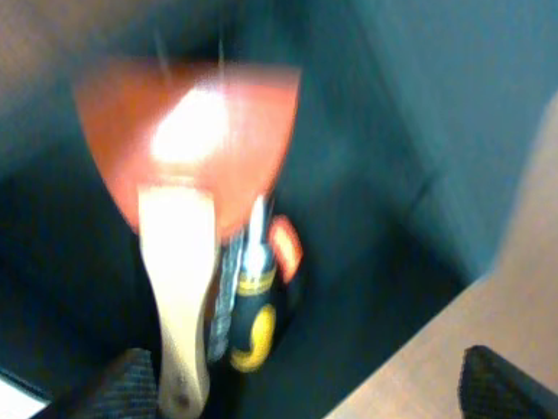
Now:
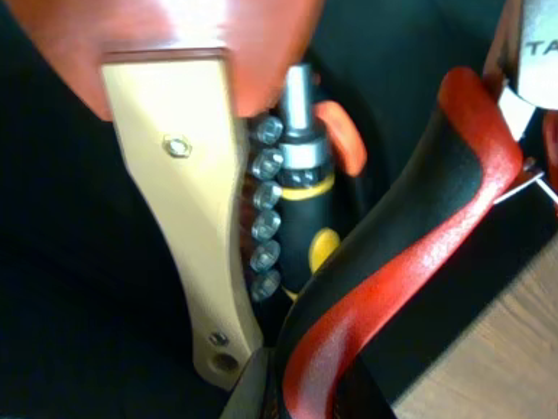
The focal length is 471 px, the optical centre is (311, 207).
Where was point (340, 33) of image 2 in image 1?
[293, 180]
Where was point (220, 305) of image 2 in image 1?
[185, 358]
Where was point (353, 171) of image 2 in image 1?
[291, 273]
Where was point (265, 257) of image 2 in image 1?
[220, 326]
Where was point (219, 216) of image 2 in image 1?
[195, 294]
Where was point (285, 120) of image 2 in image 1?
[247, 237]
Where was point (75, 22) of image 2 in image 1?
[130, 168]
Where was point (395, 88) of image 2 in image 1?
[328, 218]
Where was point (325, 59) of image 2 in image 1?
[281, 195]
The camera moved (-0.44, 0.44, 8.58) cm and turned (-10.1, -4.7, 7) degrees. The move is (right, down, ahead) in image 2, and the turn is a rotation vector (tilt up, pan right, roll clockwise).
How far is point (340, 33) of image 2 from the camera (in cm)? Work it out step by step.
In image 1: (293, 180)
Lens distortion: small
Without the rotation = (293, 180) rotated by (10.1, 4.7, -7) degrees = (323, 95)
Shift in y = 95 - 33 = 62 px
Pixels from centre = 95 - 207 = -112 px
Depth = (focal length × move down - pixels from centre × move ahead) / shift = (471 × 0.44 - (-112) × 8.58) / 62 = (207.24 - (-960.96)) / 62 = 1168.2 / 62 = 18.8 cm
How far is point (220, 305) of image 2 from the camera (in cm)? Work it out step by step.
In image 1: (185, 358)
Lens distortion: small
Without the rotation = (185, 358) rotated by (10.1, 4.7, -7) degrees = (243, 280)
Shift in y = 280 - 305 = -25 px
Pixels from centre = 280 - 207 = 73 px
Depth = (focal length × move down - pixels from centre × move ahead) / shift = (471 × 0.44 - 73 × 8.58) / (-25) = (207.24 - 626.34) / (-25) = -419.1 / (-25) = 16.8 cm
